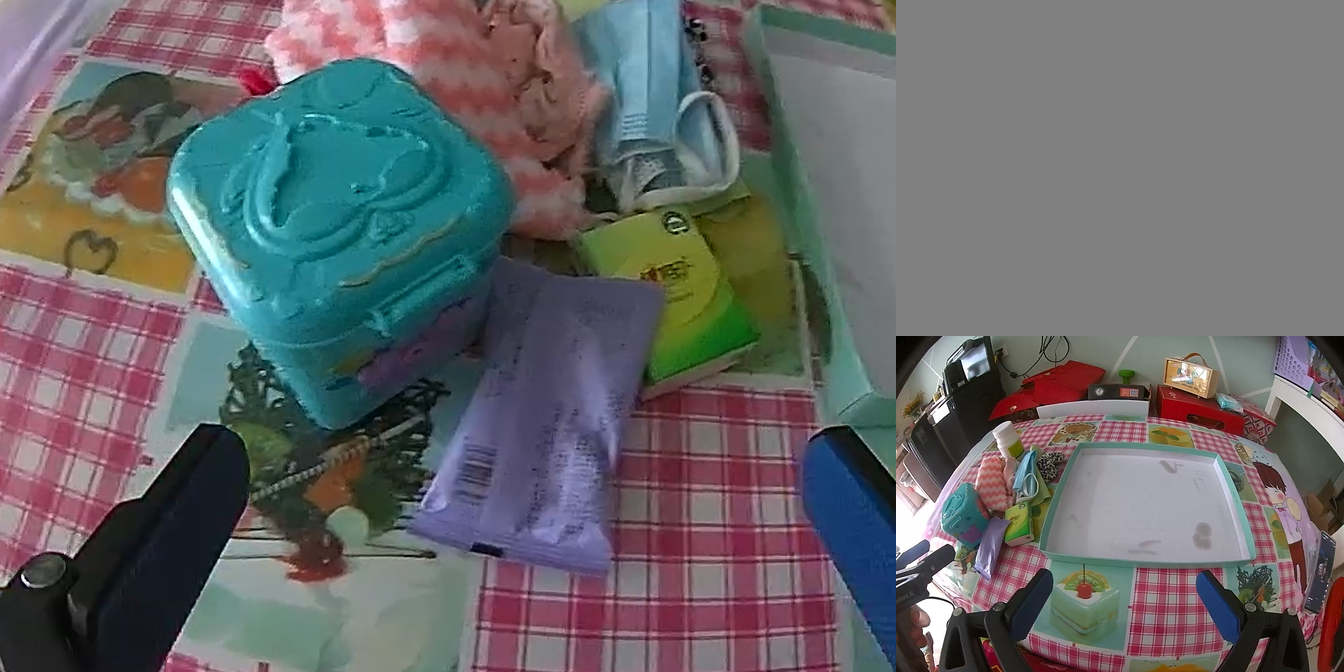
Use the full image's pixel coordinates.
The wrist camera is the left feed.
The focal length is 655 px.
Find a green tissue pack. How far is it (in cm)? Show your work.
Location: (674, 291)
Edges: (628, 215), (710, 371)
Apparent size = √((710 - 628)² + (371 - 215)²) = 176 px
True size ≈ 6.5 cm
Depth = focal length · true size / apparent size = 655 · 6.5 / 176 = 24.2 cm
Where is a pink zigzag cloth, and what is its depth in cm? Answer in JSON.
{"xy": [408, 25], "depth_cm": 21.9}
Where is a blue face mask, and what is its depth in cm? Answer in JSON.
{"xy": [653, 100], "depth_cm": 24.3}
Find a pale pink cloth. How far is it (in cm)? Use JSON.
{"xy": [541, 57], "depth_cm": 24.9}
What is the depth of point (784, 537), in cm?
19.9
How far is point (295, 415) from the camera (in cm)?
21.2
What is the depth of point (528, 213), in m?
0.24
